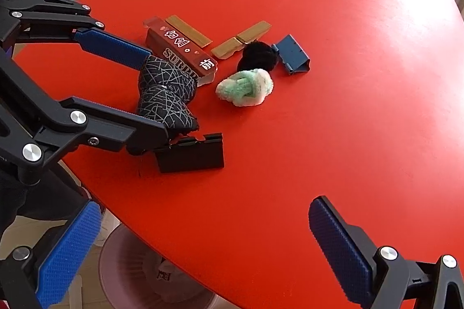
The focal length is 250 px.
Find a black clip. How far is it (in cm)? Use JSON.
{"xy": [191, 155], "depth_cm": 14.8}
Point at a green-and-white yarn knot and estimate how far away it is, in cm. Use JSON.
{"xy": [244, 87], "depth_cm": 16.6}
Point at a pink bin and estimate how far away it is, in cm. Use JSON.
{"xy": [158, 287], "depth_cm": 49.2}
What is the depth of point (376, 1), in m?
0.240
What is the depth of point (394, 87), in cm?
17.4
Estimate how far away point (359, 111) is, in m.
0.167
